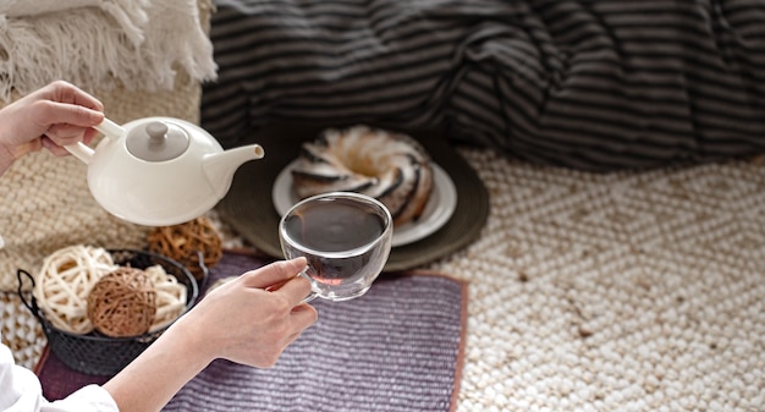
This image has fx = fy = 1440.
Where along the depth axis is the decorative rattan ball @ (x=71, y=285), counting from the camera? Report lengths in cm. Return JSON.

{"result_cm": 184}

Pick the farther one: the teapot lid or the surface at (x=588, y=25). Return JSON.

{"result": "surface at (x=588, y=25)"}

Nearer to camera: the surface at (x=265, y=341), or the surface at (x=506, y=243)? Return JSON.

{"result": "surface at (x=265, y=341)"}

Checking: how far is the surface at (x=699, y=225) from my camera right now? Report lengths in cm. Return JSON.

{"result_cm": 224}

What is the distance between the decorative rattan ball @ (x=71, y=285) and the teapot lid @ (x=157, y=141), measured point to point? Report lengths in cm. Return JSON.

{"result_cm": 32}

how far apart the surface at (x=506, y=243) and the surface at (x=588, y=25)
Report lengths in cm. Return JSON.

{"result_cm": 38}

